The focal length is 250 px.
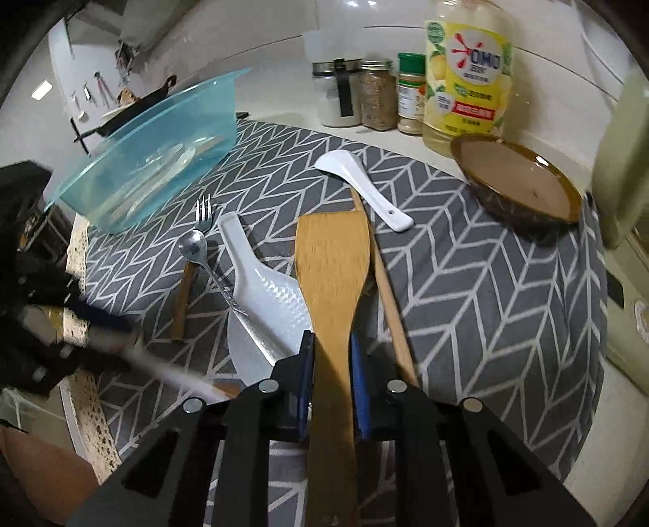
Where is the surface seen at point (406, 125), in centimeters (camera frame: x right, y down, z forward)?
(9.8, -19.7, 26.9)

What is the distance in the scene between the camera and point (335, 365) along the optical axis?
4.33 inches

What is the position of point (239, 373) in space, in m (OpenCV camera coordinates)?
(-0.052, 0.055, 0.127)

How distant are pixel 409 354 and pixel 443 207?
0.417 ft

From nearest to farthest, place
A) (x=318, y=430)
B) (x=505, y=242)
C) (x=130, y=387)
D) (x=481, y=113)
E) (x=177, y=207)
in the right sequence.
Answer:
(x=318, y=430) → (x=130, y=387) → (x=505, y=242) → (x=481, y=113) → (x=177, y=207)

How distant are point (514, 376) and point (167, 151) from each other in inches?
14.00

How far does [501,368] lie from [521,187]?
0.182m

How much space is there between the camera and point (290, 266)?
6.53 inches

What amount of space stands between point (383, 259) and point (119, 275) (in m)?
0.257

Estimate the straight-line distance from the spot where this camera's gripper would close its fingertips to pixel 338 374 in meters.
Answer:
0.024

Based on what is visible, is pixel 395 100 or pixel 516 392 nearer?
pixel 516 392

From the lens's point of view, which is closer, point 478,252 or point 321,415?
point 321,415

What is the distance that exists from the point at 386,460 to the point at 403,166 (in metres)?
0.239

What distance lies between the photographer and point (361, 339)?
131 mm

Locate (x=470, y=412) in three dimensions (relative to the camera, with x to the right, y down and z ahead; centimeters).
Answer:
(4.4, 4.3, 6.1)

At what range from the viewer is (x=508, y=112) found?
20.1 cm

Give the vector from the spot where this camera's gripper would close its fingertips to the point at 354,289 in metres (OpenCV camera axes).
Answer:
(0.012, -0.029, 0.006)

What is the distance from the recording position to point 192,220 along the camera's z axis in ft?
0.715

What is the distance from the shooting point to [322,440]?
3.45 inches

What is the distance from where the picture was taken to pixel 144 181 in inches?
8.11

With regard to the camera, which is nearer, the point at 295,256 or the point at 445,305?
the point at 445,305

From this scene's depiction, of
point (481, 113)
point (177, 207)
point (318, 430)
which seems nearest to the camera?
point (318, 430)

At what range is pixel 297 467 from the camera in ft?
0.309

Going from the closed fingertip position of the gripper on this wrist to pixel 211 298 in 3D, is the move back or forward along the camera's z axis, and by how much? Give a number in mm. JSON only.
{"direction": "forward", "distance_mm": 30}

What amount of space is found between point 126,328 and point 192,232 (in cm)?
10.1

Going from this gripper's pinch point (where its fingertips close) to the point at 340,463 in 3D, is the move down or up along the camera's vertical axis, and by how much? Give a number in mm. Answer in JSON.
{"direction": "down", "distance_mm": 40}

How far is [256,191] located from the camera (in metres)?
0.229
